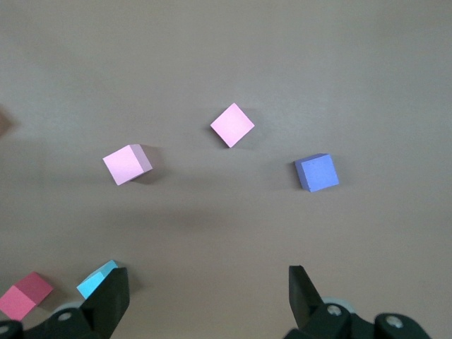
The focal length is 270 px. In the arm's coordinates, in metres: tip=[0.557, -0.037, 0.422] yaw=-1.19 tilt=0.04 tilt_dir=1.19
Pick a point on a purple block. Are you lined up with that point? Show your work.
Purple block: pixel (316, 169)
Going straight down, the gripper lands at: (226, 181)
Offset right in the picture ≈ 0.173 m
Offset up in the picture ≈ 0.028 m
Picture right, in the arm's axes = (cos(yaw), sin(yaw)) = (cos(-1.19), sin(-1.19)) = (0.372, -0.928)
Picture up, in the arm's axes = (-sin(yaw), cos(yaw)) = (0.928, 0.372)
Move = offset right · picture right + offset up · picture up = 0.173 · (0.372, -0.928) + 0.028 · (0.928, 0.372) = (0.090, -0.150) m
New position = tip + move = (0.557, -0.037) + (0.090, -0.150) = (0.647, -0.187) m
Length of the move = √(0.090² + (-0.150)²) = 0.175 m
Lined up (within 0.02 m)? 0.175 ≥ 0.02, so no
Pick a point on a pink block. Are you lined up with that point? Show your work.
Pink block: pixel (233, 125)
Going straight down, the gripper lands at: (226, 181)
Offset right in the picture ≈ 0.015 m
Offset up in the picture ≈ 0.113 m
Picture right, in the arm's axes = (cos(yaw), sin(yaw)) = (cos(-1.19), sin(-1.19)) = (0.372, -0.928)
Picture up, in the arm's axes = (-sin(yaw), cos(yaw)) = (0.928, 0.372)
Move = offset right · picture right + offset up · picture up = 0.015 · (0.372, -0.928) + 0.113 · (0.928, 0.372) = (0.110, 0.028) m
New position = tip + move = (0.557, -0.037) + (0.110, 0.028) = (0.667, -0.009) m
Length of the move = √(0.110² + 0.028²) = 0.114 m
Lined up (within 0.02 m)? 0.114 ≥ 0.02, so no
